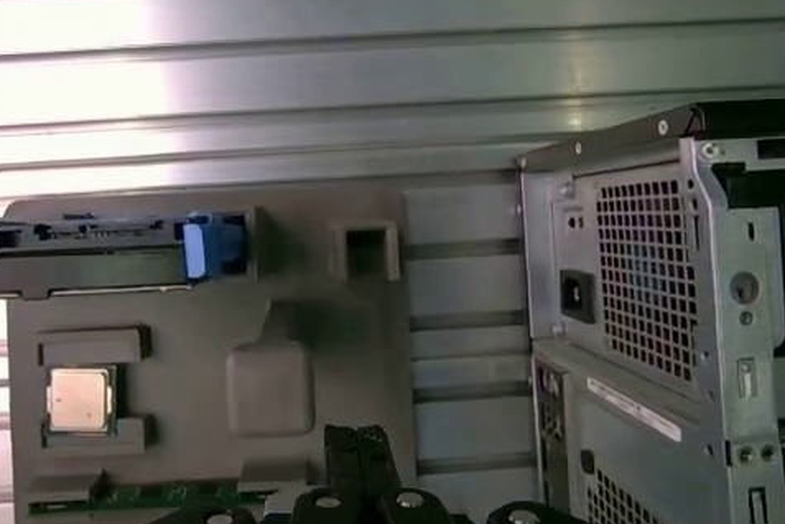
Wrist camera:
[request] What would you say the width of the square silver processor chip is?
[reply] Around 3.3 centimeters
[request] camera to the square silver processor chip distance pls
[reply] Around 33.7 centimeters
